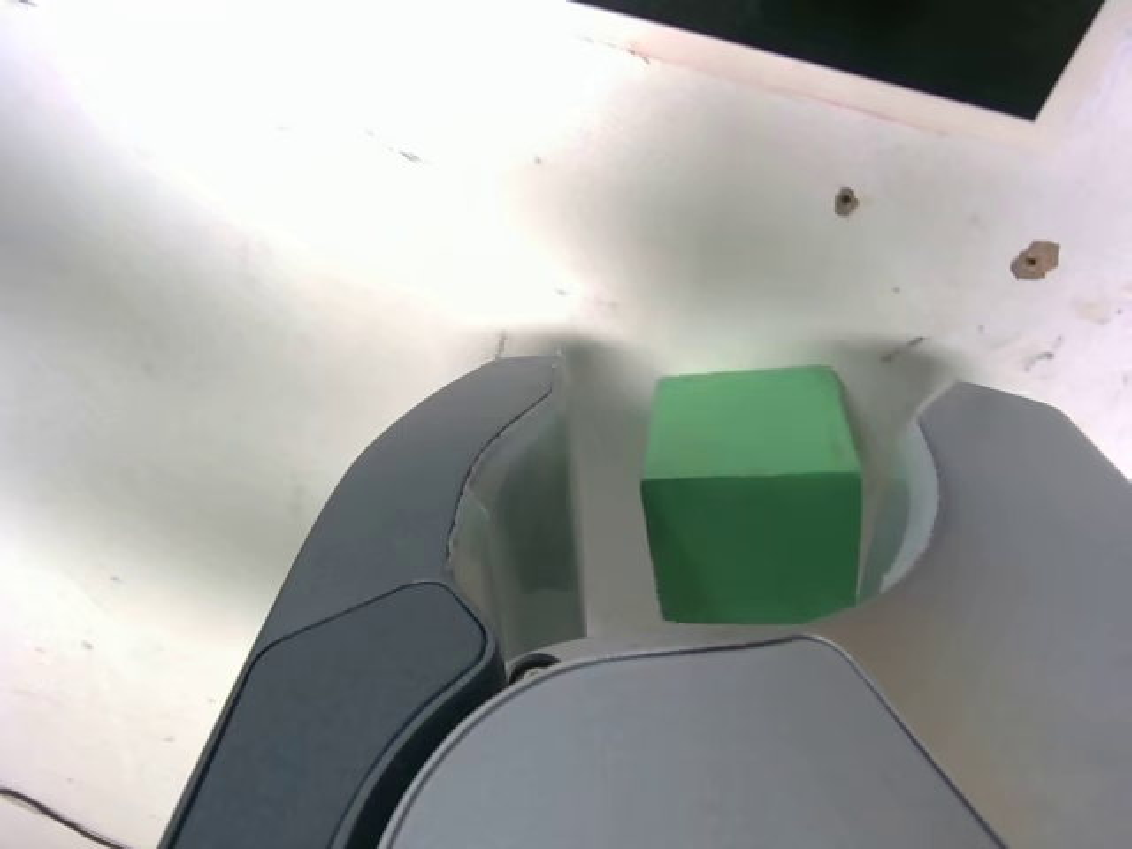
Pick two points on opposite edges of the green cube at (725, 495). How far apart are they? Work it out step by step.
True size ≈ 4.0 cm
Opposite edges: (642, 495), (862, 495)
Size in pixels = 862 − 642 = 220 px
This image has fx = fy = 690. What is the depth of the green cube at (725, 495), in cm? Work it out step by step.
Depth = focal length × true size / size in pixels = 690 × 4.0 / 220 = 12.5 cm
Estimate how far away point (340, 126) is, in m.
0.14
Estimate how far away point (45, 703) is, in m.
0.31
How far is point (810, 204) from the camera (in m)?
0.14
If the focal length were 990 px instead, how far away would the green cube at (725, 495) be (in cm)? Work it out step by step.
Depth = focal length × true size / size in pixels = 990 × 4.0 / 220 = 18.0 cm
